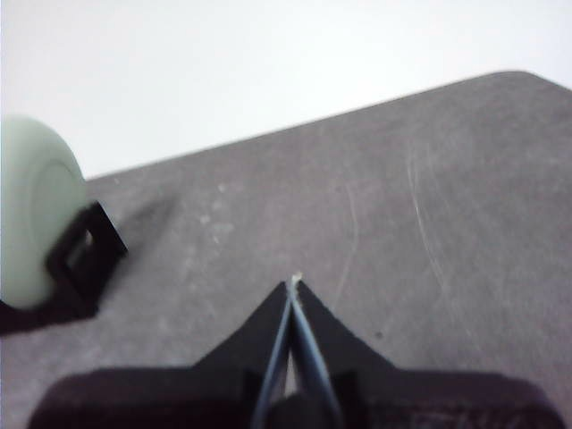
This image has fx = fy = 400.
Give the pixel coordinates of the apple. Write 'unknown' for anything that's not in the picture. unknown
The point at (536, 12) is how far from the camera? 27.4 inches
